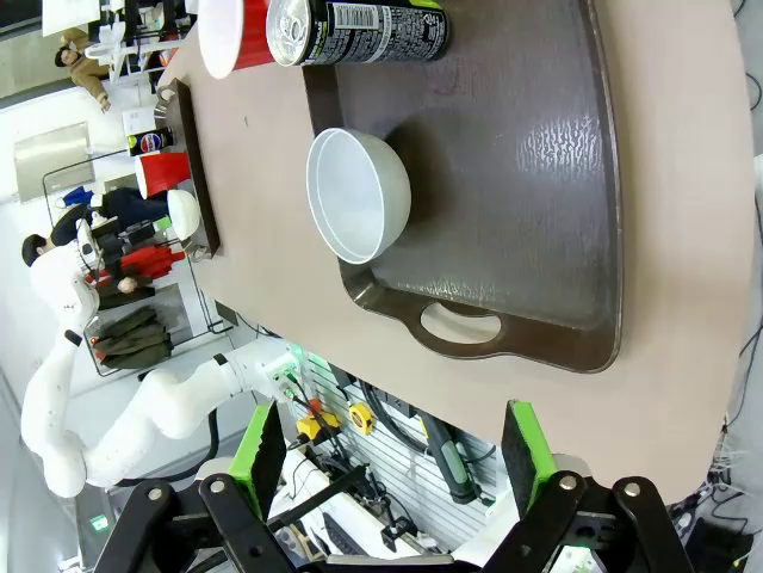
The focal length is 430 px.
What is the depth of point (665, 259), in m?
0.213
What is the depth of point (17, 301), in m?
3.021
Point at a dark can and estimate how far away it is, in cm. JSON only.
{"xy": [311, 32], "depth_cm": 20.3}
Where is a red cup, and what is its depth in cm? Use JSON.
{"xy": [160, 172], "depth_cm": 76.9}
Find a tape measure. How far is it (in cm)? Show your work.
Position in the image: (361, 417)
Edge pixels: (356, 403), (366, 434)
Apparent size = sqrt((366 - 356)^2 + (434 - 403)^2) = 33 px
Actual size: about 7.2 cm
Depth = focal length * actual size / apparent size = 430 * 7.2 / 33 = 93.8 cm
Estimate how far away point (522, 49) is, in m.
0.232
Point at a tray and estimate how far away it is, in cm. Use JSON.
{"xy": [498, 128], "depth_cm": 26.9}
